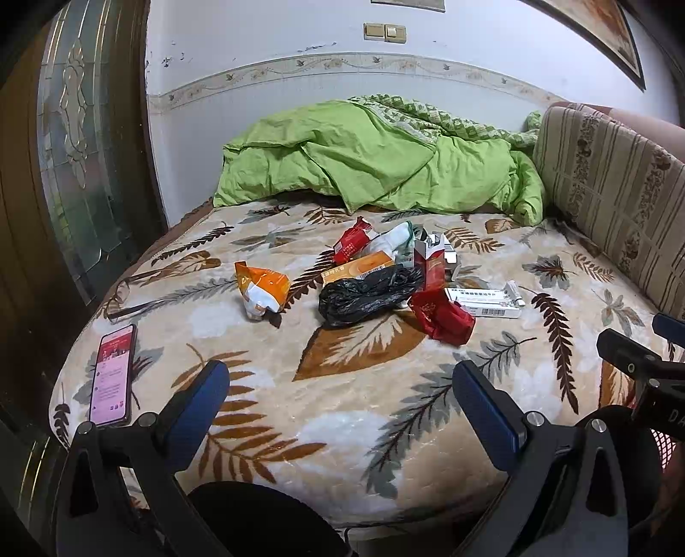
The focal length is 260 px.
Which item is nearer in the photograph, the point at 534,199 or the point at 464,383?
the point at 464,383

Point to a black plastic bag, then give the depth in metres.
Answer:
(364, 296), 0.312 metres

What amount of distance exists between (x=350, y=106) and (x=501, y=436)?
0.899 metres

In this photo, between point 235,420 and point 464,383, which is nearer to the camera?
point 464,383

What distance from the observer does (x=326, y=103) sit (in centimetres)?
73.8

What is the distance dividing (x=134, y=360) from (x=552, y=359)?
52.8 cm

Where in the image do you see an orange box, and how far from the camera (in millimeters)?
(358, 268), 364 millimeters

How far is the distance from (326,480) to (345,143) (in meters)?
0.719

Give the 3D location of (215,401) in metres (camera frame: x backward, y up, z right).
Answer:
(-0.091, -0.047, -0.051)

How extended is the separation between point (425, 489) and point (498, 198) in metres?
0.857

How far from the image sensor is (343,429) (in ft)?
0.675

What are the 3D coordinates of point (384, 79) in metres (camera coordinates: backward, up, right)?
(-0.789, 0.810, 0.167)

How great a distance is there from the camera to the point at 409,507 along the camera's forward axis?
0.484 feet

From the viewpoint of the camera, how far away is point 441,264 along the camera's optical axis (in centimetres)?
36.8

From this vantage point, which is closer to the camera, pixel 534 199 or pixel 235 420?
pixel 235 420

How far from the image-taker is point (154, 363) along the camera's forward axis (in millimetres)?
254

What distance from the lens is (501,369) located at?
0.794 ft

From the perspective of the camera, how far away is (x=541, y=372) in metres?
0.229

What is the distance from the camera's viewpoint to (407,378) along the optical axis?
0.244 meters

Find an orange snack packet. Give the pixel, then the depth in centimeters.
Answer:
[261,289], 31.0 centimeters
